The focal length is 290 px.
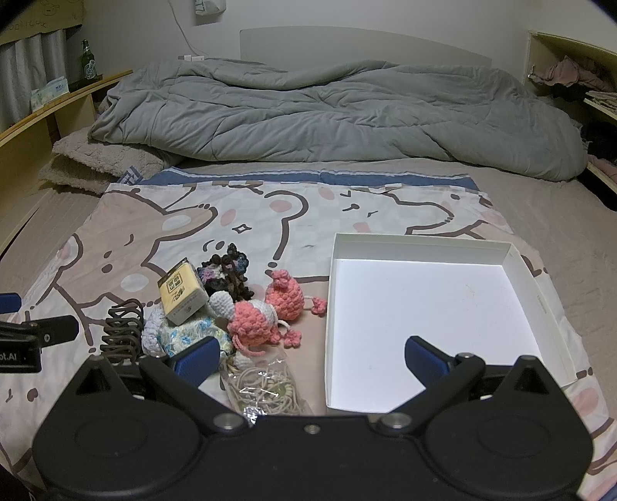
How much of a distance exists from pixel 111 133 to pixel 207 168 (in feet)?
1.072

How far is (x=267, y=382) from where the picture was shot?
27.8 centimetres

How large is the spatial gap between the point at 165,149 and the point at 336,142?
0.498m

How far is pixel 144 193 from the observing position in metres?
0.586

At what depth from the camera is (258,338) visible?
317mm

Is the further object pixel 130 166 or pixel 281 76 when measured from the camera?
pixel 281 76

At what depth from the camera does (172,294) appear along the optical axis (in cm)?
30.5

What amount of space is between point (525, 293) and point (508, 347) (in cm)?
10.3

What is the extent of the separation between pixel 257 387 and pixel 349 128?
2.362ft

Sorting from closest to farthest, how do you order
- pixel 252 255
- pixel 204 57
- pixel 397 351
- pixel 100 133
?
pixel 397 351, pixel 252 255, pixel 100 133, pixel 204 57

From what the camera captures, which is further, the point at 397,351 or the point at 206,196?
the point at 206,196

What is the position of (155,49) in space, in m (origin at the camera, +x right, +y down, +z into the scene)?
(-0.742, -1.017, 0.886)

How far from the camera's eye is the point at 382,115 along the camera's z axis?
29.45 inches

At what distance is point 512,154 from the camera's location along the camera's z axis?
0.736 meters

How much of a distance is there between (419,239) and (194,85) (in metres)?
0.887

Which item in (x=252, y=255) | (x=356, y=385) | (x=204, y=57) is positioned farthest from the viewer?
(x=204, y=57)

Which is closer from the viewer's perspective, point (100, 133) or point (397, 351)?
point (397, 351)

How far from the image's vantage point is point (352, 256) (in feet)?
1.489

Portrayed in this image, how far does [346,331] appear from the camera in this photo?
36.4 centimetres

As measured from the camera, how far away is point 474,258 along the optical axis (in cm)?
44.2

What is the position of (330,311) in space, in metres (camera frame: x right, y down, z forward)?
(0.018, 0.053, 0.344)

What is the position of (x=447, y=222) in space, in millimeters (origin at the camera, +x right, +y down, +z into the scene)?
(264, -92, 529)

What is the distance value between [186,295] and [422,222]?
44.0cm
